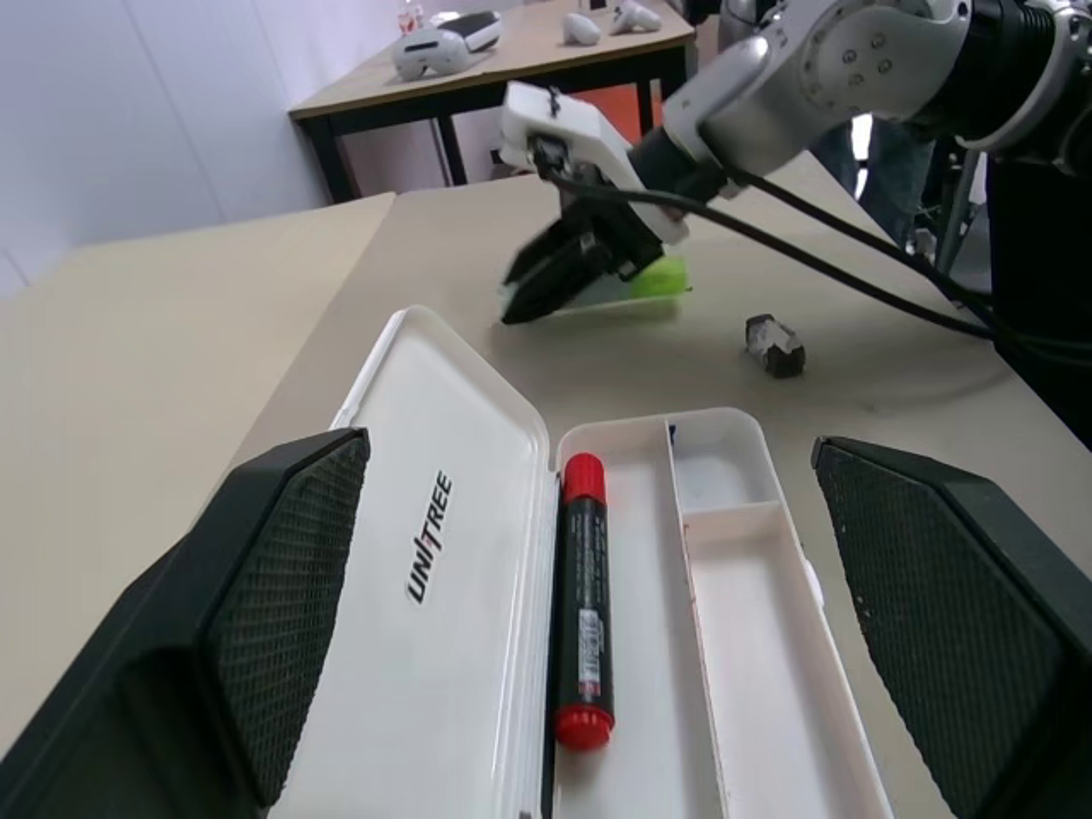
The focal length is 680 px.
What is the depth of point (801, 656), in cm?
20.3
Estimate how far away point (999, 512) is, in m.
0.069
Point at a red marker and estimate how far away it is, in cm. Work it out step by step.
Position in the image: (579, 598)
Edge pixels: (555, 602), (608, 602)
Span in the image = 608 - 555 = 53 px
Real span ≈ 1.7 cm
Distance from the camera = focal length · real span / span in the image = 680 · 1.7 / 53 = 21.8 cm
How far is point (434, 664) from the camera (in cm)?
17.7
